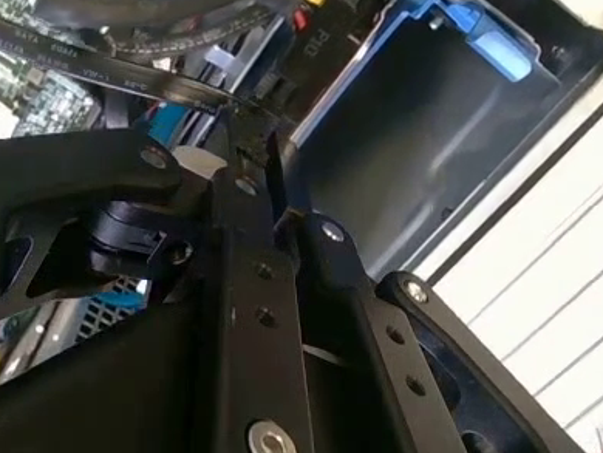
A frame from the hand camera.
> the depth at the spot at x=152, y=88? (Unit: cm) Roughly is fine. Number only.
14
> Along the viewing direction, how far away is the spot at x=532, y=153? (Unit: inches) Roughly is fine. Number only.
6
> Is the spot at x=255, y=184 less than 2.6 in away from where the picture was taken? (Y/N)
N.
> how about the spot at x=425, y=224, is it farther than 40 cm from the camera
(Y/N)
N.
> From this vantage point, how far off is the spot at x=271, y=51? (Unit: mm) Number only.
160
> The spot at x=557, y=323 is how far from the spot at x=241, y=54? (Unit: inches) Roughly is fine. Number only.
12
